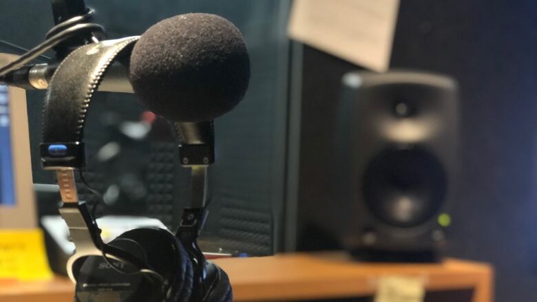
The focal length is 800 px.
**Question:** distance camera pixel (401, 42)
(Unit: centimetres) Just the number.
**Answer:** 146

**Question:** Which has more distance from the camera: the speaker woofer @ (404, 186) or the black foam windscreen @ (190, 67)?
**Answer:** speaker woofer

